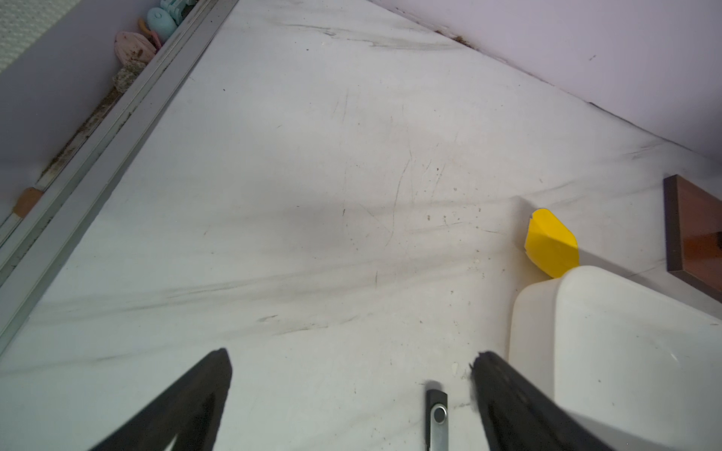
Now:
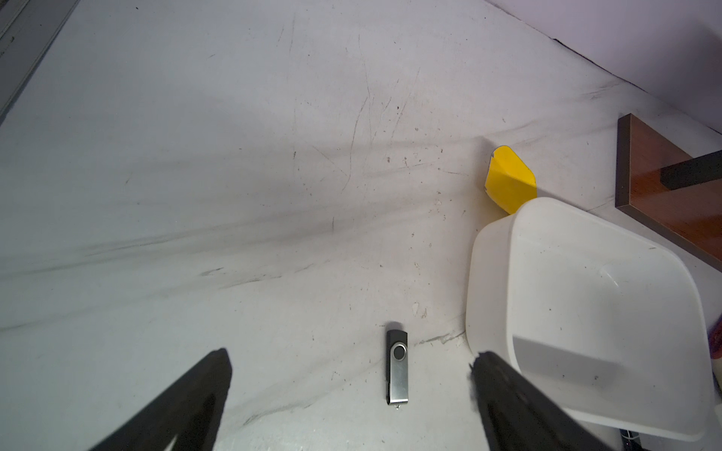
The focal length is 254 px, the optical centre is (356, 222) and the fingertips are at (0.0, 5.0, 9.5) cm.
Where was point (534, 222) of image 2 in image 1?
[579, 287]
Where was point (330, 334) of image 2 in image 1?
[371, 388]
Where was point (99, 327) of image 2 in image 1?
[171, 364]
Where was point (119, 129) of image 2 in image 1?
[202, 188]
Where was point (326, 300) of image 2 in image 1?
[368, 353]
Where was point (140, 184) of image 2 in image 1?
[215, 236]
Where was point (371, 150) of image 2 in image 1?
[412, 208]
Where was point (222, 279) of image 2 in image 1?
[276, 326]
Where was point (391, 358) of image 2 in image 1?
[431, 420]
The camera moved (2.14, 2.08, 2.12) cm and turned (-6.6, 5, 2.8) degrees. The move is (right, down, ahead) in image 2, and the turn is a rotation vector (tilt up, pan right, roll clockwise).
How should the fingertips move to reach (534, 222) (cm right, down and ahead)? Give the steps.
Same point in image 1: (579, 287)
Lens distortion: small, but non-square pixels can throw off triangulation
Estimated depth ≈ 25.8 cm
Right of the camera = (x - centre x) * depth / focal length = (534 - 356) * 25.8 / 254 = 18.1 cm
Down from the camera = (y - centre y) * depth / focal length = (222 - 222) * 25.8 / 254 = 0.0 cm
Offset = (right, down, depth) - fingertips = (18.1, 0.0, 25.8) - (0.0, 5.0, 9.5) = (18.1, -5.0, 16.3) cm
Is that point where the fingertips would close? no
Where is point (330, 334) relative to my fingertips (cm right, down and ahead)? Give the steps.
Same point in image 1: (371, 388)
Lens distortion: small
Corrected for the turn = (371, 388) rotated by (6.6, -5, -2.8) degrees = (355, 348)
Shift in x = 355 - 330 = 25 px
Pixels from centre = 355 - 356 = -1 px
Depth = (focal length * move right - pixels from centre * move ahead) / shift = (254 * 2.14 - (-1) * 2.12) / 25 = (543.56 - (-2.12)) / 25 = 545.68 / 25 = 21.8 cm
Right of the camera ≈ -2.2 cm
Down from the camera ≈ 9.1 cm
Offset = (right, down, depth) - fingertips = (-2.2, 9.1, 21.8) - (0.0, 5.0, 9.5) = (-2.2, 4.1, 12.3) cm
Is that point where the fingertips would close? no
